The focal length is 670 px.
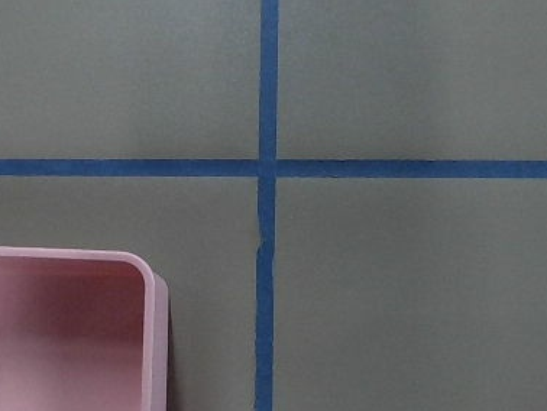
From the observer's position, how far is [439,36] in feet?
1.302

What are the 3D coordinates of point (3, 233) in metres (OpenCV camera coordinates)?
(-0.160, 0.017, 0.383)

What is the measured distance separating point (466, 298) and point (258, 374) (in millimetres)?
123

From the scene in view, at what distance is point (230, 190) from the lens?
38.8 cm

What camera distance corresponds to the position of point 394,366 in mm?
380

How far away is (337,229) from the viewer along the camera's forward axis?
38.7 cm

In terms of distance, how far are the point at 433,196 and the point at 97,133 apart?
197 mm

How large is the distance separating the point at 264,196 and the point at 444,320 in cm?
12.1

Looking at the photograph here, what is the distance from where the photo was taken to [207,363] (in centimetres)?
37.8

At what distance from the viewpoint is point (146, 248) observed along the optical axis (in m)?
0.384

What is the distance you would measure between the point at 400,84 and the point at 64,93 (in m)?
0.197

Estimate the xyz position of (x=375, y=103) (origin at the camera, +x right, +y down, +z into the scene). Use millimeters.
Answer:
(58, -59, 393)

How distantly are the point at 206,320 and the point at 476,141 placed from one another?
0.184m

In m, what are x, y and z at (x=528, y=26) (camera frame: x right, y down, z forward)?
(0.144, -0.102, 0.398)

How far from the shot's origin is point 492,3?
399 mm

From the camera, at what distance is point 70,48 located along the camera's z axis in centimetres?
39.4

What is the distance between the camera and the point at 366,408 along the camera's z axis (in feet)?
1.240

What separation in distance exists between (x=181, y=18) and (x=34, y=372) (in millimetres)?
226
